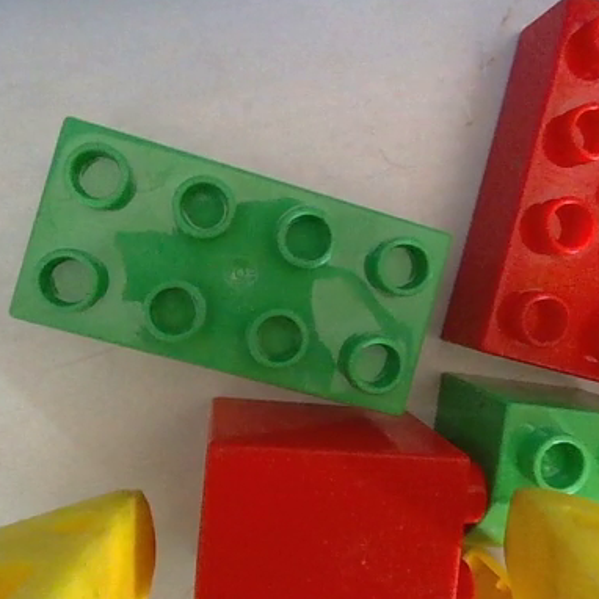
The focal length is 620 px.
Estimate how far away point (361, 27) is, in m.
0.117
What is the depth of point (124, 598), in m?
0.083
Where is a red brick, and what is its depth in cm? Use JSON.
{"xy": [333, 521], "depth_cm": 8.7}
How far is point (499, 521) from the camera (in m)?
0.098
